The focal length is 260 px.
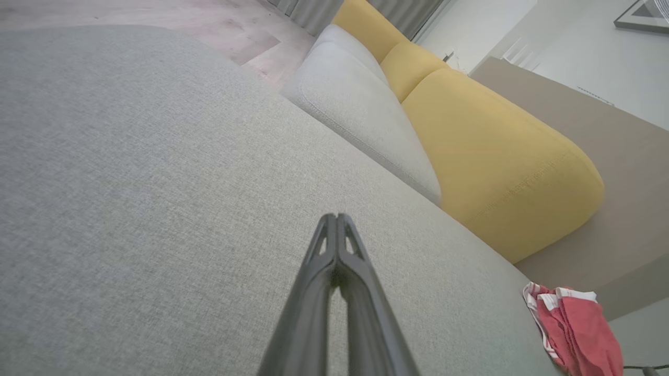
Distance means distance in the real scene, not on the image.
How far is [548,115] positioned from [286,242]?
4.393ft

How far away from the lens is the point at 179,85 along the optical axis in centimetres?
27.3

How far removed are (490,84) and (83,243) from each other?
187.4 cm

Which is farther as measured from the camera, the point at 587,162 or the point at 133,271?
the point at 587,162

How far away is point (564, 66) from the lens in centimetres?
141.0

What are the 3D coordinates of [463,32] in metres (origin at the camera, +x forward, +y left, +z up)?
(2.091, -1.078, 1.401)

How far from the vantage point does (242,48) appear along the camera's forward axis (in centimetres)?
147.9

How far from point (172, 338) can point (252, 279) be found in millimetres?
57

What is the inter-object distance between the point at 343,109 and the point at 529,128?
56.8cm

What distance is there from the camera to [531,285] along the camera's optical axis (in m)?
0.474

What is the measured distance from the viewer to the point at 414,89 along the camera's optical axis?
155.1 cm

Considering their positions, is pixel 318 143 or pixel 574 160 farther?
pixel 574 160

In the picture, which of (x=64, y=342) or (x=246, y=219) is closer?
(x=64, y=342)

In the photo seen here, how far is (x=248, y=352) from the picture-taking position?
0.504ft

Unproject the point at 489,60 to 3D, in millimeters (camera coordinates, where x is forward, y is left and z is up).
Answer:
(1613, -1003, 897)

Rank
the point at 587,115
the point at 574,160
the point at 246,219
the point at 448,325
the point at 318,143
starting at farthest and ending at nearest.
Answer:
the point at 587,115 > the point at 574,160 > the point at 318,143 > the point at 448,325 > the point at 246,219

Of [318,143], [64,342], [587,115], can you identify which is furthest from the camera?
[587,115]

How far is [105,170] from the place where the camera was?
0.544 ft

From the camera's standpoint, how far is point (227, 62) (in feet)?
1.301

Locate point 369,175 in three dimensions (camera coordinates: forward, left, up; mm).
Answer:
(403, -54, 37)

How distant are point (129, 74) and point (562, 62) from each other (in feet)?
6.772

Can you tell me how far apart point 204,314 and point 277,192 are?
12.4 centimetres

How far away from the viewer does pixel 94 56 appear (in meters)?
0.232
